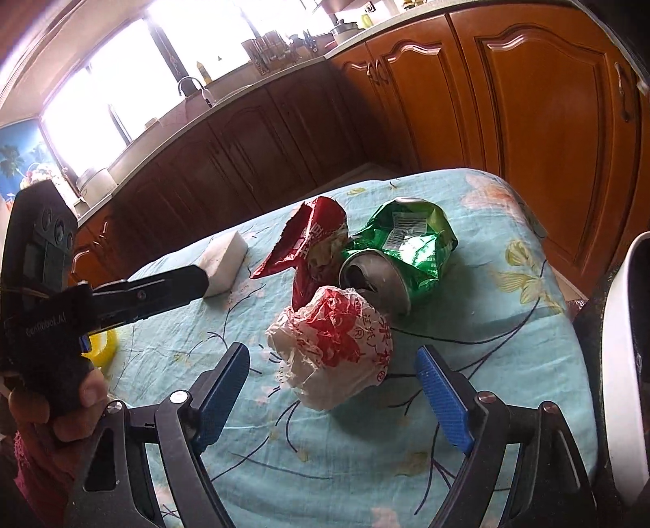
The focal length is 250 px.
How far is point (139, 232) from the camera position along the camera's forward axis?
3.886ft

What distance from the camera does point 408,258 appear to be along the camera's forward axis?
145 mm

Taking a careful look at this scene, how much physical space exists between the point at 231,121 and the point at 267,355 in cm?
127.0

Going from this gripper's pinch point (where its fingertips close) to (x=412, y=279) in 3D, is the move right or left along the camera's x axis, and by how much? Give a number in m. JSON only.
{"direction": "right", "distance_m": 0.043}

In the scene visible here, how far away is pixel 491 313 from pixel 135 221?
65.00 inches

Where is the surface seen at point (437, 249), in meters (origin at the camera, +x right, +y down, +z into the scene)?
(0.064, -0.018, 0.141)

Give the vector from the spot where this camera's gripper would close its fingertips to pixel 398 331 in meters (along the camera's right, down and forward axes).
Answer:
(0.039, -0.006, 0.015)

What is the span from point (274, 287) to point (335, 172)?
129.0cm

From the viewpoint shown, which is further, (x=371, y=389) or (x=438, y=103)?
(x=438, y=103)

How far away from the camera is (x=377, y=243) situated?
0.168 meters

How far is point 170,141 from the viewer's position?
3.068ft

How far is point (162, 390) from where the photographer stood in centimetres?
19.9

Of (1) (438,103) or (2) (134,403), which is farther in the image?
(1) (438,103)

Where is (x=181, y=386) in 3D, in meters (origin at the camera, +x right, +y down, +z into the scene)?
(-0.139, 0.100, 0.190)

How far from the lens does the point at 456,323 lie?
5.14 inches

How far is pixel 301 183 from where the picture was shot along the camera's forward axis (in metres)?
1.336

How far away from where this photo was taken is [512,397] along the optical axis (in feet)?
0.292

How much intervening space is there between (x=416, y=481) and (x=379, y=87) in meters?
1.095

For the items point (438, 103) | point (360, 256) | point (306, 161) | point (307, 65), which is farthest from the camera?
point (306, 161)

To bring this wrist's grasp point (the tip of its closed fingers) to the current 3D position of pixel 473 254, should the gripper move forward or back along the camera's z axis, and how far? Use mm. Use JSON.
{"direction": "forward", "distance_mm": 25}

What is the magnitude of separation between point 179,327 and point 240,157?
117.8 cm

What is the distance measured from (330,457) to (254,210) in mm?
1423

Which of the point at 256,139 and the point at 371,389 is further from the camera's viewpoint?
the point at 256,139

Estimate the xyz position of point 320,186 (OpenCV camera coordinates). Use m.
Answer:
(-0.058, -0.536, 1.373)

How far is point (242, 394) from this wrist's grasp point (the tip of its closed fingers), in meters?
0.086

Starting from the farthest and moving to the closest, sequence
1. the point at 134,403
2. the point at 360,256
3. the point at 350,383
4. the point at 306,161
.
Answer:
the point at 306,161, the point at 134,403, the point at 360,256, the point at 350,383

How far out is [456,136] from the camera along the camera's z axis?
603 mm
